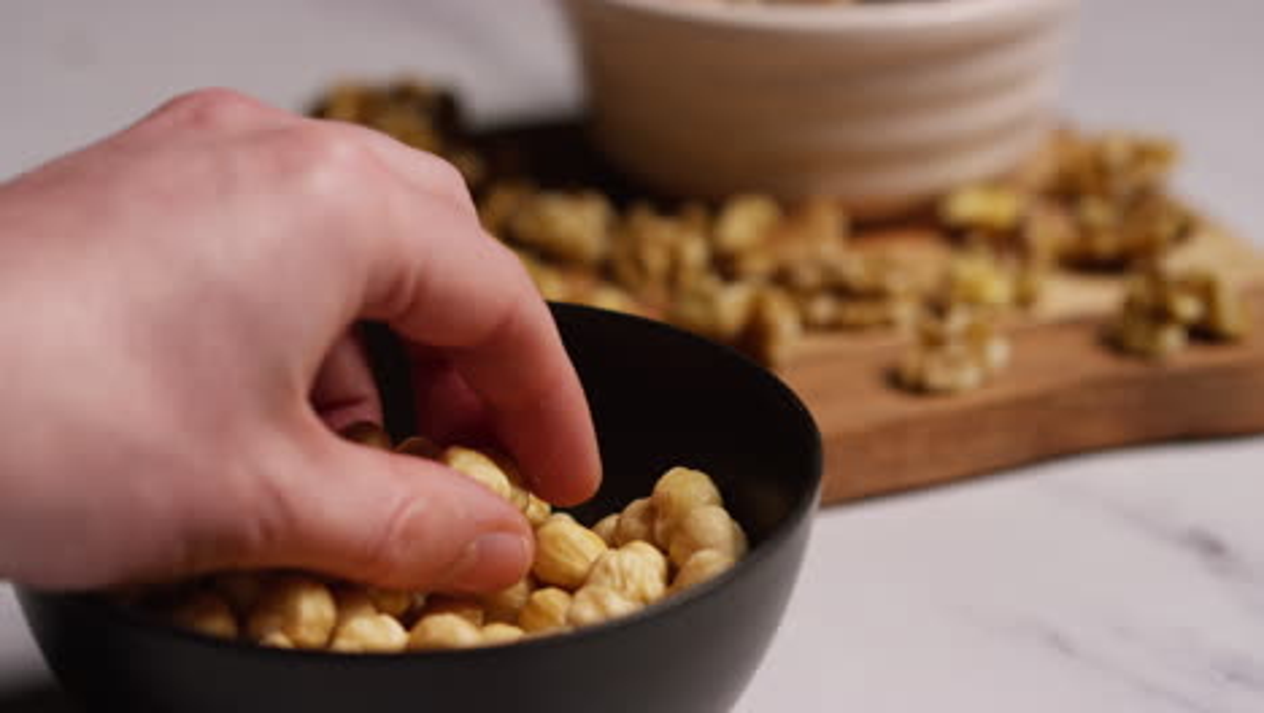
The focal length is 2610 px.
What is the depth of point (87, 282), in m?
0.382
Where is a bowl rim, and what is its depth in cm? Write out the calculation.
Pixel: (530, 644)
Endpoints: (22, 590), (822, 460)
Size in the image = sqrt((822 - 22)^2 + (590 - 460)^2) = 810 px
True size: about 12.8 cm
Depth = focal length * true size / size in the image = 2610 * 12.8 / 810 = 41.2 cm
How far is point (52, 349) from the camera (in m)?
0.378
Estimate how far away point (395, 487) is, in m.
0.412
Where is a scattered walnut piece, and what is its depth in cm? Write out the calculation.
Pixel: (954, 352)
Endpoints: (895, 379), (997, 333)
Size in the image = sqrt((997 - 895)^2 + (379 - 333)^2) = 112 px
True size: about 2.6 cm
Depth = focal length * true size / size in the image = 2610 * 2.6 / 112 = 60.6 cm
